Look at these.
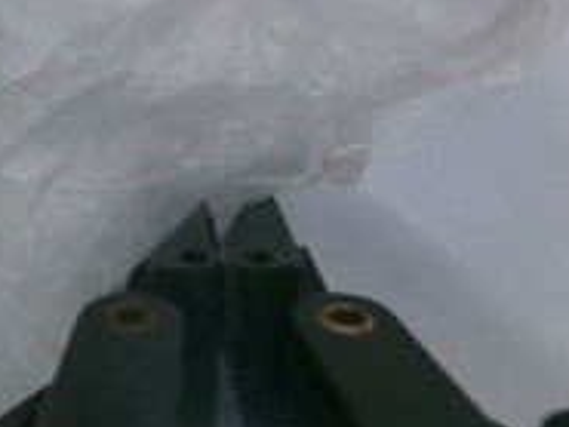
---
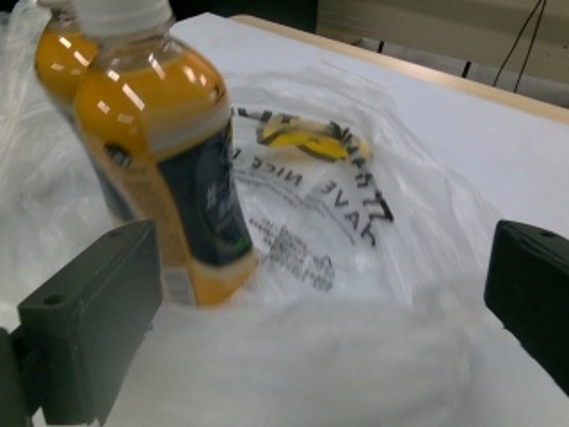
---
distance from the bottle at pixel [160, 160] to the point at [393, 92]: 31.2 cm
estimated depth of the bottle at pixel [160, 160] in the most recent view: 14.3 cm
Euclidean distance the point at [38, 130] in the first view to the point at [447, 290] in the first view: 9.1 cm
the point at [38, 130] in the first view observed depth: 12.5 cm
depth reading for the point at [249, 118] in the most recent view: 35.0 cm
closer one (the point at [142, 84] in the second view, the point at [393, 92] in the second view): the point at [142, 84] in the second view
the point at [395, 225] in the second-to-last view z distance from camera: 15.5 cm
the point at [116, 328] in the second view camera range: 7.8 cm
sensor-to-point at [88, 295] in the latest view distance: 6.8 cm
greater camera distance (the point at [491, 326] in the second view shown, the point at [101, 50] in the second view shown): the point at [491, 326] in the second view shown
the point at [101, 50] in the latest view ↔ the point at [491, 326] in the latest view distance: 22.3 cm
